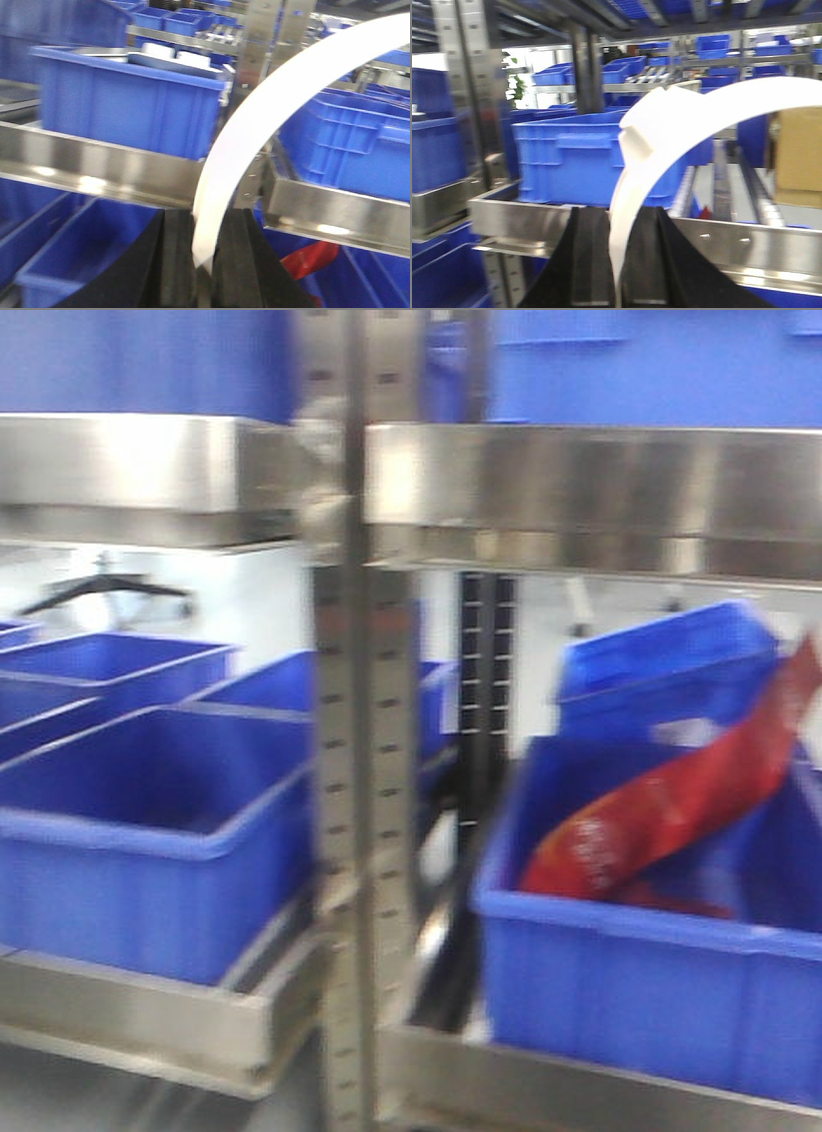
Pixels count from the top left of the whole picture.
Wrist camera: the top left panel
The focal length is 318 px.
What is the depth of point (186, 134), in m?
0.58
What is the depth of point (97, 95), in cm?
57.6
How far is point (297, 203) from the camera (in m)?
0.58
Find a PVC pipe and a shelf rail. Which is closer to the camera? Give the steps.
PVC pipe: at (234, 142), depth: about 9.8 cm
Shelf rail: at (96, 167), depth: about 59.5 cm
Comparison: 9.8 < 59.5
Closer: PVC pipe
